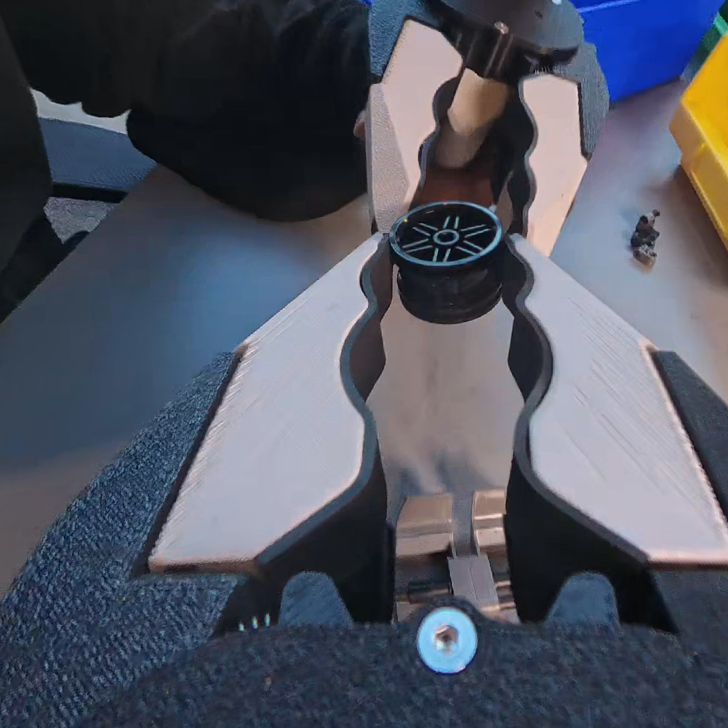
the grey table at (161, 311) range from camera	30 cm
the black spoked wheel at (446, 243) range from camera	14 cm
point (304, 72) range from camera	32 cm
point (422, 384) range from camera	27 cm
point (124, 404) range from camera	27 cm
point (464, 247) range from camera	14 cm
camera depth of point (420, 496)	22 cm
